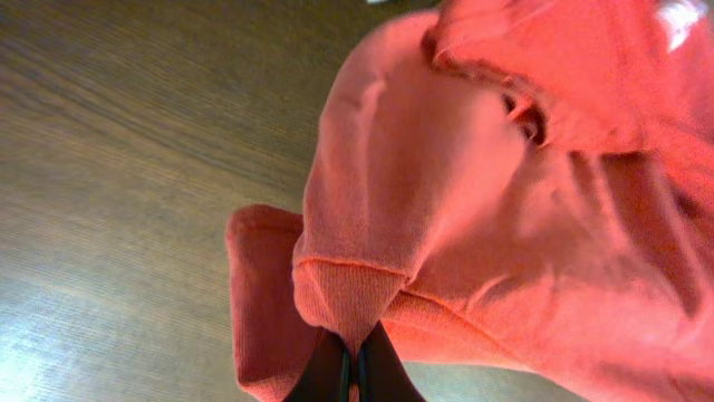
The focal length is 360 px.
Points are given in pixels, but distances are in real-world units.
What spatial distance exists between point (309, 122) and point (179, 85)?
89 mm

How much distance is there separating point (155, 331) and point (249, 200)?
4.10 inches

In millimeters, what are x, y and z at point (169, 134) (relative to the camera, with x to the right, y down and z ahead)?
(-124, -44, 237)

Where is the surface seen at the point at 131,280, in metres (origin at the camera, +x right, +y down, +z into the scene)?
(-0.147, 0.051, 0.233)

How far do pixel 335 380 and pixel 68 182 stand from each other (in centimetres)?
25.0

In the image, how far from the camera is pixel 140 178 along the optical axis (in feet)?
0.768

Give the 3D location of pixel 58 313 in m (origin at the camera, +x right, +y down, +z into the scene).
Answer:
(-0.189, 0.070, 0.227)

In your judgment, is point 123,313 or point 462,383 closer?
point 123,313

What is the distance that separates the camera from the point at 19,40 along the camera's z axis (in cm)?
22.6

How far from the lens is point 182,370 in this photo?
236 millimetres

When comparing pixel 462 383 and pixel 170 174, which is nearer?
pixel 170 174

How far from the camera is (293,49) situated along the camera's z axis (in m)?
0.248

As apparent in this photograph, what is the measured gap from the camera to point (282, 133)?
0.246 metres

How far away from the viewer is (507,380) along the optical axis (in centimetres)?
26.7

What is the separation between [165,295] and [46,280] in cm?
7.2

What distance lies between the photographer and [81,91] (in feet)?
0.754

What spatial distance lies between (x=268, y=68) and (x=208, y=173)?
82mm

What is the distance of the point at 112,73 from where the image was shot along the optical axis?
0.232m

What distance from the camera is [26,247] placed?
0.737ft

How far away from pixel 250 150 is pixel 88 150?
10.1 centimetres

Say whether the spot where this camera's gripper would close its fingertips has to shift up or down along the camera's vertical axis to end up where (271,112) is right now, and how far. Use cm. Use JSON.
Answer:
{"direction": "up", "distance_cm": 9.4}

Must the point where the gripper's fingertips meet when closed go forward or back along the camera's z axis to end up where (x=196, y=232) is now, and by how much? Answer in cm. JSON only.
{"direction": "forward", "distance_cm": 14.3}

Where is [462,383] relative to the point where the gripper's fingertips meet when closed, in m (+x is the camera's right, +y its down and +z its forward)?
(0.077, 0.098, 0.166)

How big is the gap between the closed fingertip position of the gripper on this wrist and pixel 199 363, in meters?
0.191
